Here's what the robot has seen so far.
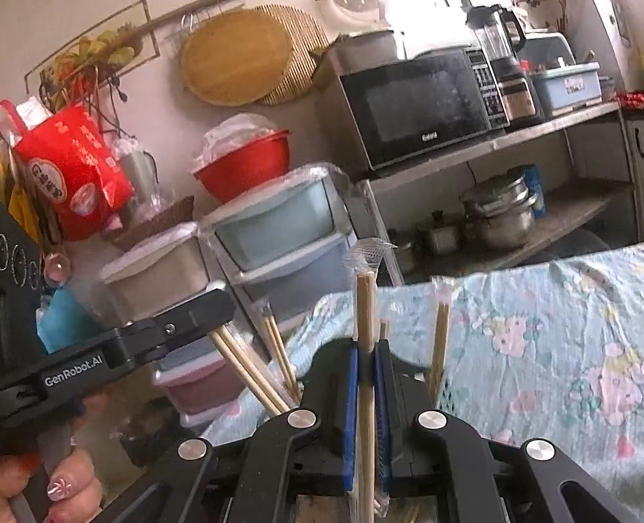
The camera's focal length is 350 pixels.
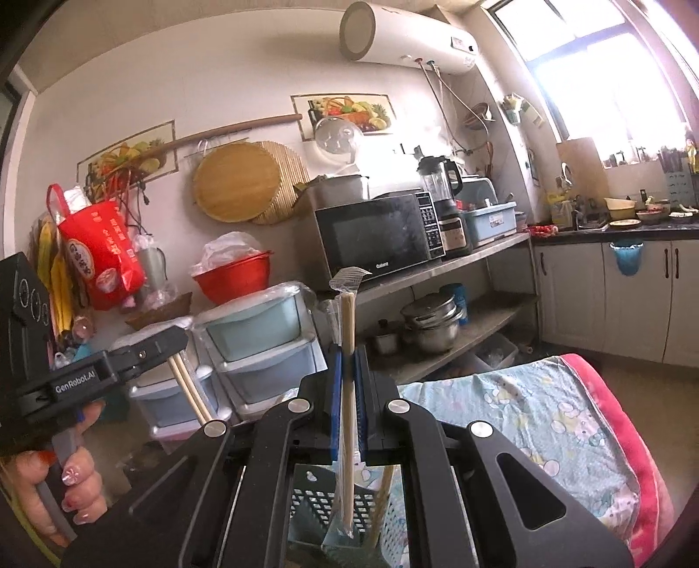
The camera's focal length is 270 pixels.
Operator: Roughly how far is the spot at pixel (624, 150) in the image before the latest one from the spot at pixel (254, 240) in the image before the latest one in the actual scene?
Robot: 146.0 centimetres or so.
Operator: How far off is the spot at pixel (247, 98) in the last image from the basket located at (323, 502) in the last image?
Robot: 148.2 centimetres or so.
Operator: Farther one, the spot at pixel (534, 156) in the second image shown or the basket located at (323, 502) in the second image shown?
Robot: The spot at pixel (534, 156) in the second image shown.
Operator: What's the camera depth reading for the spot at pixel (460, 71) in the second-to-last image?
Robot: 82.6 centimetres or so.
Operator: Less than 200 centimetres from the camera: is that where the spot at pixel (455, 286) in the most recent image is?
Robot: Yep
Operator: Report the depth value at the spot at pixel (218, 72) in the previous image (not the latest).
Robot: Depth: 100.7 centimetres.
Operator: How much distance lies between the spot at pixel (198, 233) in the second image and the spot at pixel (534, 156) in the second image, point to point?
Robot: approx 209.0 centimetres
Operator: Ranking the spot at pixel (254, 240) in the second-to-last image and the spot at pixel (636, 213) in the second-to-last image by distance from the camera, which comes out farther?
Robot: The spot at pixel (636, 213) in the second-to-last image lies farther out.
